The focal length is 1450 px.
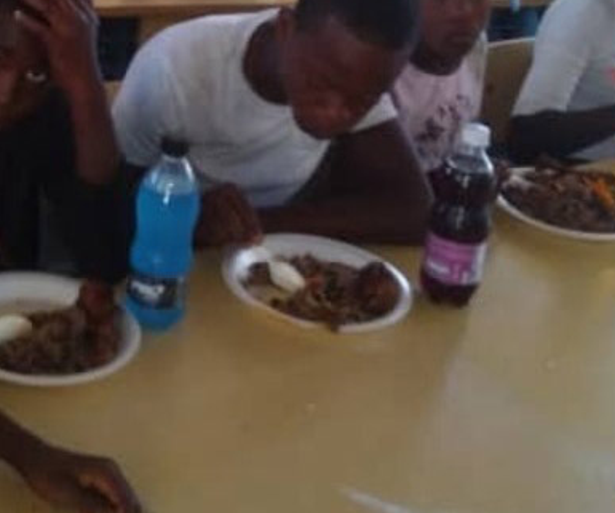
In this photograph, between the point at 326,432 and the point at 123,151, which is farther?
the point at 123,151

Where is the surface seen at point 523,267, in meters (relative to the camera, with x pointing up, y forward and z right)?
(-0.01, 2.27, 0.32)

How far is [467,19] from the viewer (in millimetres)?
2689

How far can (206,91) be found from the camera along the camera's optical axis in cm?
239

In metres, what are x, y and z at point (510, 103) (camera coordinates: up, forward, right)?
(0.32, 3.06, 0.42)

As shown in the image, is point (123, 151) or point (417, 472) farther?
point (123, 151)

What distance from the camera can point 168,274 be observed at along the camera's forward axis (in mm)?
1907

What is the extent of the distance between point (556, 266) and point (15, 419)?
0.96 meters

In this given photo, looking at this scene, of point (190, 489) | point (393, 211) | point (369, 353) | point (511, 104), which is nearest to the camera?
point (190, 489)

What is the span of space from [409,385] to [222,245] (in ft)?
1.27

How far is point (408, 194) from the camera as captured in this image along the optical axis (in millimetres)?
2360

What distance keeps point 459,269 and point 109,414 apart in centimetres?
59

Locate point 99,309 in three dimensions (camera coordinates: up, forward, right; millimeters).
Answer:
(-68, 1852, -264)

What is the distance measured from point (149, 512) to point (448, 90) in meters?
1.46

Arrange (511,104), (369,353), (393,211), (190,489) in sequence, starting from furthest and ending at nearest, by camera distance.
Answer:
(511,104), (393,211), (369,353), (190,489)

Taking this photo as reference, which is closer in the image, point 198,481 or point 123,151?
point 198,481

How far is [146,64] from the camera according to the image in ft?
7.95

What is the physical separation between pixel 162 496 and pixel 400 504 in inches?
10.3

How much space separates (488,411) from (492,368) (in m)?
0.12

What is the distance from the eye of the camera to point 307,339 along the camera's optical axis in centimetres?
195

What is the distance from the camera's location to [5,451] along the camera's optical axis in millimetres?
1543

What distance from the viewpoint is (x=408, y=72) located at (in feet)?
9.06

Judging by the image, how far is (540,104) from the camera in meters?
2.91
